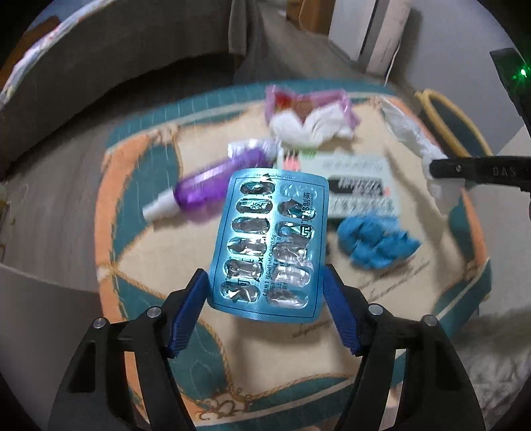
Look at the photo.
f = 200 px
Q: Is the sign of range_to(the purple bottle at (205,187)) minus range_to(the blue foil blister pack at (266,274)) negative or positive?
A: positive
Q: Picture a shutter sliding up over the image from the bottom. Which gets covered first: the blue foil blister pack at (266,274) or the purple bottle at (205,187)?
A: the blue foil blister pack
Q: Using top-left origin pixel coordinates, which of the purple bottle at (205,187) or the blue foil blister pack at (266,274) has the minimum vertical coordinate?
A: the purple bottle
